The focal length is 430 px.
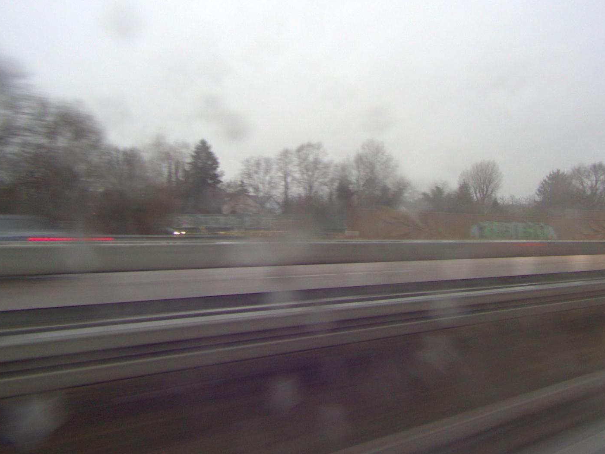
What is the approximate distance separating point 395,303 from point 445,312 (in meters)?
0.66

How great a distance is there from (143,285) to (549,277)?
5.41m

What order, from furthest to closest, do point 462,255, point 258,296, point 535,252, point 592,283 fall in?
point 592,283, point 535,252, point 462,255, point 258,296

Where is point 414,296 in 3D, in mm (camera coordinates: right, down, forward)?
(1043, 630, 4054)

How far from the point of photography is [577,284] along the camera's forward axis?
18.3 ft

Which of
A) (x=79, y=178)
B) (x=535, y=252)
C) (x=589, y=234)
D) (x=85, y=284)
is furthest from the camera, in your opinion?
(x=79, y=178)

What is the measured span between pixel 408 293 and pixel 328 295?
893 millimetres

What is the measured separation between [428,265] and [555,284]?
7.05ft

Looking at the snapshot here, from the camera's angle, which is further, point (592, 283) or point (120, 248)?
point (592, 283)

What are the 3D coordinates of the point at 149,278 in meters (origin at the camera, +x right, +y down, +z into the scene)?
(-1.11, 0.36, 3.02)

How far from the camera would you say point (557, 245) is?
18.7 feet

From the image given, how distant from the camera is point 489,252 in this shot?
501cm

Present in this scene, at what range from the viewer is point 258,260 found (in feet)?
11.0

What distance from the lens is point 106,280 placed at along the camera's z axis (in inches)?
106

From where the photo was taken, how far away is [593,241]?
6143 mm

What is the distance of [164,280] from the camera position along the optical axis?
2967 mm

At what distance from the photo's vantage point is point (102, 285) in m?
2.69

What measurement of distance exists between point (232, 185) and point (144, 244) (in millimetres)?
71836

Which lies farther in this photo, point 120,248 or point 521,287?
point 521,287

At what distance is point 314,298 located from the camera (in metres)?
3.95

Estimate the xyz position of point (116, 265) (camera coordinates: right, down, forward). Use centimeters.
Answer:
(-123, 24, 276)

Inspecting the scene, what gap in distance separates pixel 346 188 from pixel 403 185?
1027cm

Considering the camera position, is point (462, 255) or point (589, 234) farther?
point (589, 234)
